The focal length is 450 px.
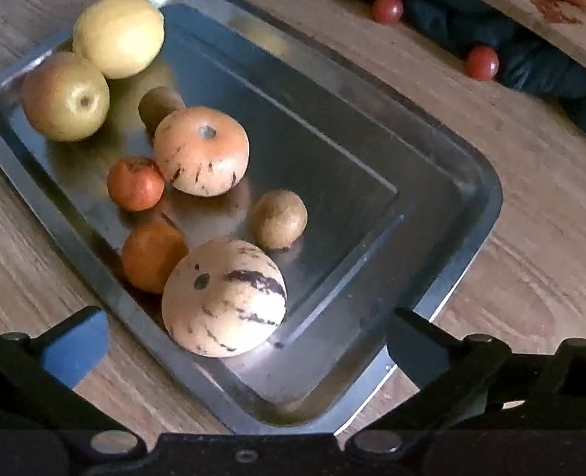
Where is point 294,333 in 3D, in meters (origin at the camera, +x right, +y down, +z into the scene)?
(0.001, 0.046, 0.214)

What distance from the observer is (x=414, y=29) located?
1.057 ft

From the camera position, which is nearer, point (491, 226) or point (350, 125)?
point (491, 226)

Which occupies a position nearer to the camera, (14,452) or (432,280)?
(14,452)

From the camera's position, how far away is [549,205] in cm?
25.8

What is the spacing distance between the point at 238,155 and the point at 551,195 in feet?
0.663

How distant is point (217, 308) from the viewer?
167 millimetres

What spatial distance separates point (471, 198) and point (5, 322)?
0.266 meters

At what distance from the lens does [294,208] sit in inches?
8.48

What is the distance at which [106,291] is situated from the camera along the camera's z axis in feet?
0.649

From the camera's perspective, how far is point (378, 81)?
10.70 inches

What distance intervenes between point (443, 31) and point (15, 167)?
31.2 cm

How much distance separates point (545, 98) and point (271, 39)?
0.215 m

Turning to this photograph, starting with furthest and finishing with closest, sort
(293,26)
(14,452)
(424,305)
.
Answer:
(293,26)
(424,305)
(14,452)

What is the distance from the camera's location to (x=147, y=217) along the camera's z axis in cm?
23.3

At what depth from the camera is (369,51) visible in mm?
306

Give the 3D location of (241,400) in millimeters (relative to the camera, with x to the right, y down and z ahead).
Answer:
(-21, 72, 190)
